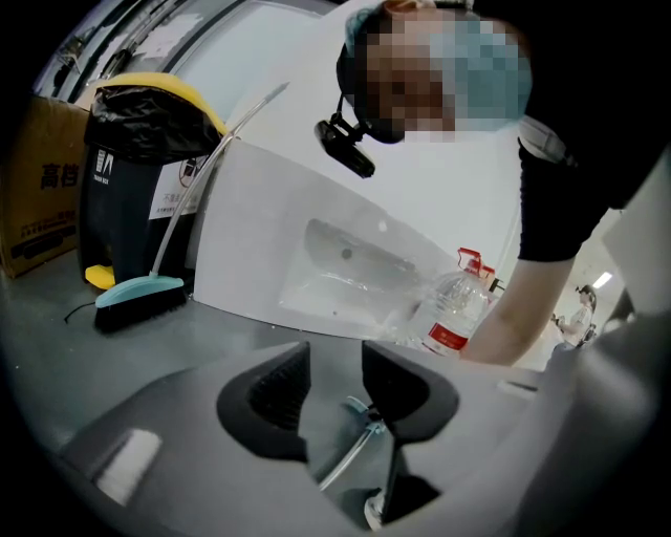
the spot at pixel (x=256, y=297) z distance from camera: 46.9 cm
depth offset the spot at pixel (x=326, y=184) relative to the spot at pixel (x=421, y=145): -22.5 cm
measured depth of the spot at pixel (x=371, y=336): 66.5 cm
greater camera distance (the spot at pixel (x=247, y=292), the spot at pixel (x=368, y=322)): the spot at pixel (x=368, y=322)
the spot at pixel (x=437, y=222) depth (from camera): 80.8 cm
